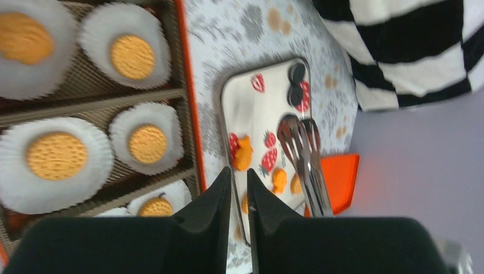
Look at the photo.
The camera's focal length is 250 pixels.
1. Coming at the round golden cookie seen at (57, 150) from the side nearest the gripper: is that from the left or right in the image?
right
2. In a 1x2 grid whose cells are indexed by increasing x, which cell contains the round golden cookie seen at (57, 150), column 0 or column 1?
column 0
